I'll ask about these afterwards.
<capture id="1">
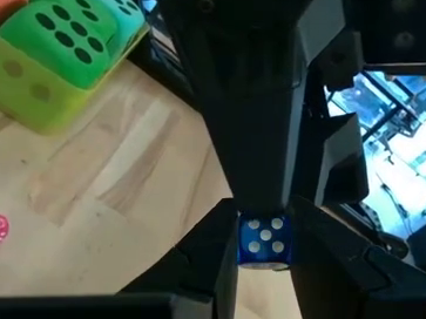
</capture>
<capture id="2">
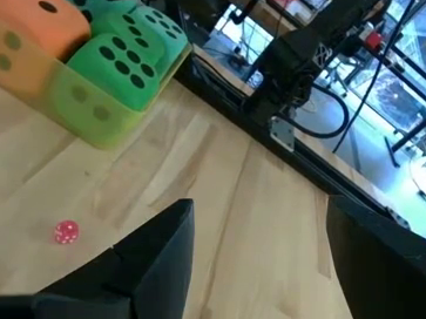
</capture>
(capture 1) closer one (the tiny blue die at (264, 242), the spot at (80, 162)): the tiny blue die at (264, 242)
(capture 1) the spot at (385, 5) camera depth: 15.2 cm
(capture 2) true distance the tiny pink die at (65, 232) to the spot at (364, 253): 27.0 cm
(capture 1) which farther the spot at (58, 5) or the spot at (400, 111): the spot at (400, 111)
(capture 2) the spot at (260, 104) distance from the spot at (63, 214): 38.0 cm
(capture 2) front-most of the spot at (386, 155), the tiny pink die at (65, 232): the tiny pink die at (65, 232)
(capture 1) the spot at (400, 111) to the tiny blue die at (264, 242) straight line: 498.3 cm
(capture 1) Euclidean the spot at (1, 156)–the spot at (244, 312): 25.2 cm
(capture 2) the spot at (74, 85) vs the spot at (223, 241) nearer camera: the spot at (74, 85)
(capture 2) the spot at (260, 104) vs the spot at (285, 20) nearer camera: the spot at (260, 104)
